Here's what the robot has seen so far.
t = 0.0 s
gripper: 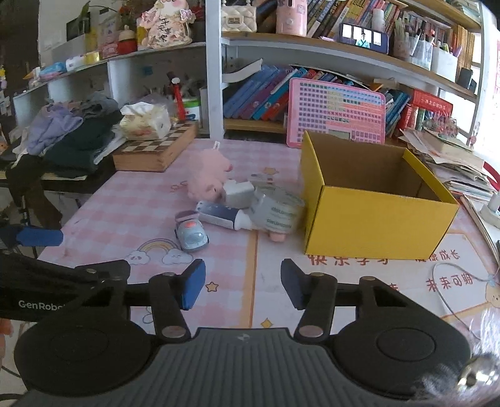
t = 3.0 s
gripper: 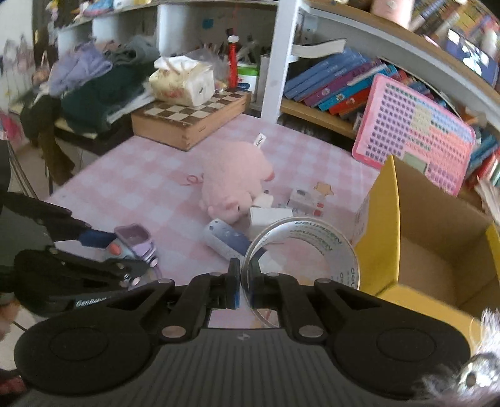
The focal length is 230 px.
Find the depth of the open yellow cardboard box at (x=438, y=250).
That's 294 mm.
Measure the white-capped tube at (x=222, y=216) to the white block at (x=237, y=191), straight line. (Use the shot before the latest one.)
Roughly 56 mm in a straight line.
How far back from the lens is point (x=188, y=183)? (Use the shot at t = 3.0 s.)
About 351 mm from the camera.
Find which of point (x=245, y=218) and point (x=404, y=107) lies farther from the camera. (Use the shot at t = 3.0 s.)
Point (x=404, y=107) is further away.
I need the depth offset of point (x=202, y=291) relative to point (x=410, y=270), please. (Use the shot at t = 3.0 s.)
Looks like -197 mm.
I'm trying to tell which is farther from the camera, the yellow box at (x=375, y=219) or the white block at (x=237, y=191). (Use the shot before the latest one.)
My answer is the white block.
